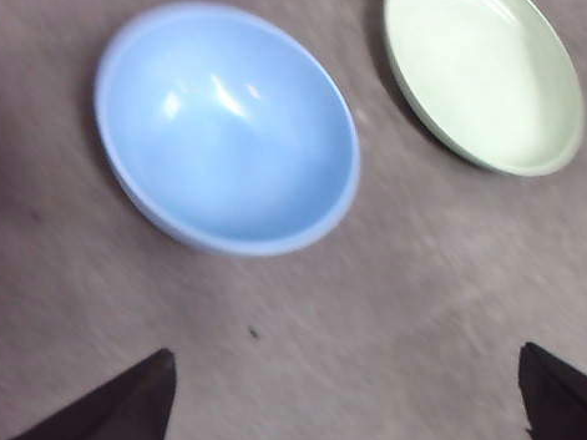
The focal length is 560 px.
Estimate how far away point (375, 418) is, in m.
0.333
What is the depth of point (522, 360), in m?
0.119
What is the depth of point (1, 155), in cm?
28.3
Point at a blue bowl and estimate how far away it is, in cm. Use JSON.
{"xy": [226, 130], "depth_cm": 33.7}
